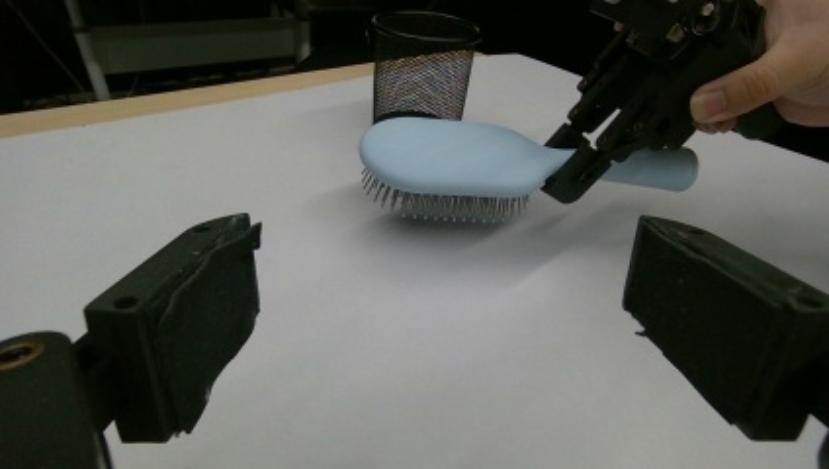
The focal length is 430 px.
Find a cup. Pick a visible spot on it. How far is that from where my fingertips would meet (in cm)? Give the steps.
Where the fingertips would meet: pixel (452, 242), depth ≈ 11.2 cm
Cup: pixel (425, 40), depth ≈ 30.8 cm
Ahead = object depth - fingertip depth = 30.8 - 11.2 = 19.6 cm
Right of the fingertips ≈ -0.2 cm
Down from the fingertips ≈ -14.4 cm
Straight-line distance = √(ahead² + right² + down²) = √(19.6² + (-0.2)² + (-14.4)²) = 24.3 cm
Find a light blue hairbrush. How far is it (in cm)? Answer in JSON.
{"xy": [452, 170], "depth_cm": 24.9}
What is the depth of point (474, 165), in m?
0.253
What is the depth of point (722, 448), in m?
0.191
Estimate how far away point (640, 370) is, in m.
0.220
